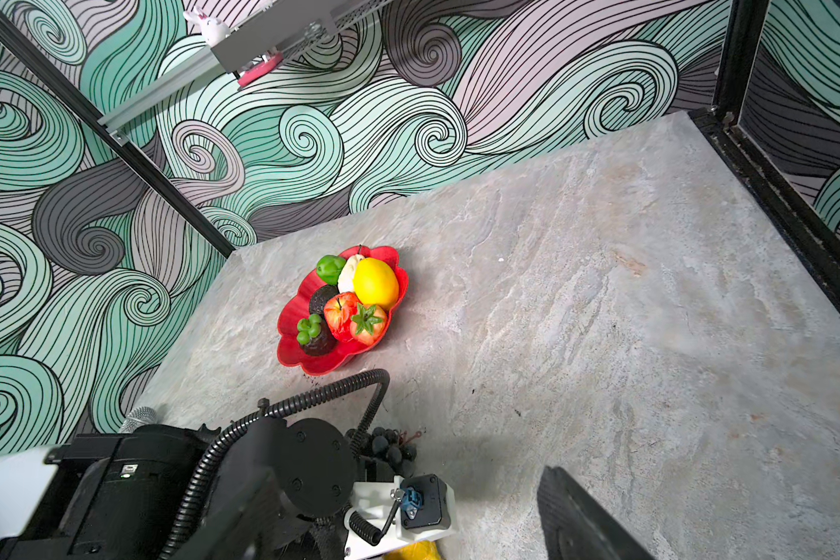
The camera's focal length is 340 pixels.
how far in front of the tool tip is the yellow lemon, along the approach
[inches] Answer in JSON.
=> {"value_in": 16.4}
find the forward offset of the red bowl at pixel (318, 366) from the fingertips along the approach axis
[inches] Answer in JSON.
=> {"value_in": 13.9}
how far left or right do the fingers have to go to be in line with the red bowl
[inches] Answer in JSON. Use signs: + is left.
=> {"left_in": 5.1}
